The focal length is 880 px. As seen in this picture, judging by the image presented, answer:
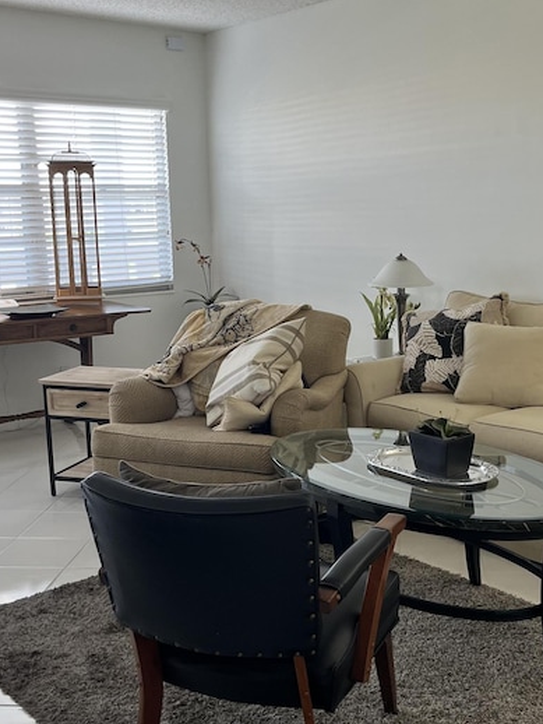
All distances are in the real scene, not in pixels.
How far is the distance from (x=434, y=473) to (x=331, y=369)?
1309mm

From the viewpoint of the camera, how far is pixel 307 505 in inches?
66.0

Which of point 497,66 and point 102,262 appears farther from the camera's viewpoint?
point 102,262

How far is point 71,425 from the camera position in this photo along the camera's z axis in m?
5.50

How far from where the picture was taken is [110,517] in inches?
72.6

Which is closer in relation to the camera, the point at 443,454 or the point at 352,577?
the point at 352,577

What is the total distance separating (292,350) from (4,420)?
2.17 meters

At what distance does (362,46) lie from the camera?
4971mm

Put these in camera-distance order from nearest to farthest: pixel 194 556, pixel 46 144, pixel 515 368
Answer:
1. pixel 194 556
2. pixel 515 368
3. pixel 46 144

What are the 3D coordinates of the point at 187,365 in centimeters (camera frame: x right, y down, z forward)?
(-37, 2, 392)

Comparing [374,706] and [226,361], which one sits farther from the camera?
[226,361]

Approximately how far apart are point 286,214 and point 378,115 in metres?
1.00

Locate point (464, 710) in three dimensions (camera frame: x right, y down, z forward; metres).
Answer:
(0.51, 0.92, 2.31)

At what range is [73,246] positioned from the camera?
18.7ft

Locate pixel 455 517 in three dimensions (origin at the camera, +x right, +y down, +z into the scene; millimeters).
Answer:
(500, 422, 2367)

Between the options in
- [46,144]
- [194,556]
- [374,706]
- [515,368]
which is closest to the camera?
[194,556]

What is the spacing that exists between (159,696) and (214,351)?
2087mm

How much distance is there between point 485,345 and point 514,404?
289 millimetres

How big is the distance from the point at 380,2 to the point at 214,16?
3.91 feet

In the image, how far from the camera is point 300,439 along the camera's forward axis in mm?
3267

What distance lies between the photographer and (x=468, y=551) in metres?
3.03

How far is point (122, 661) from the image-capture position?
2.61m

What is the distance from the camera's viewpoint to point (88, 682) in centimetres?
251
